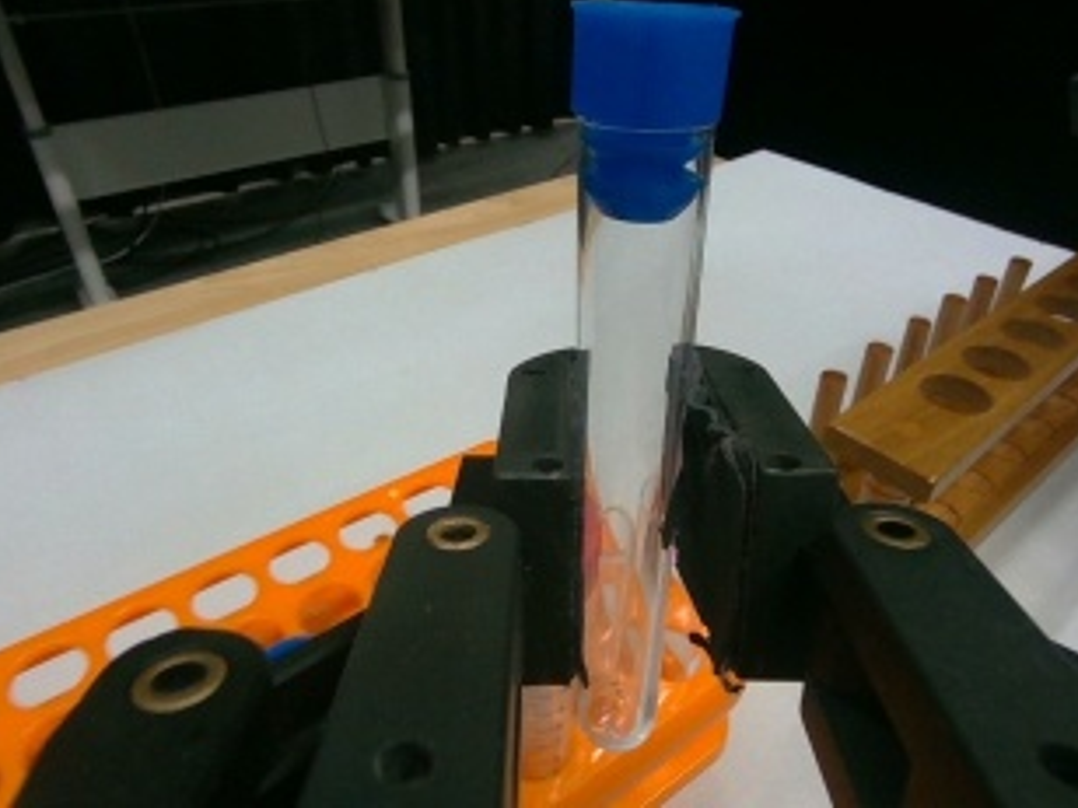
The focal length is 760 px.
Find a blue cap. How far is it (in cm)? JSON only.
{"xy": [649, 71], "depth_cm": 6.2}
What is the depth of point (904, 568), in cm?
6.6
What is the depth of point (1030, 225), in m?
0.99
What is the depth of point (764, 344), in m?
0.43
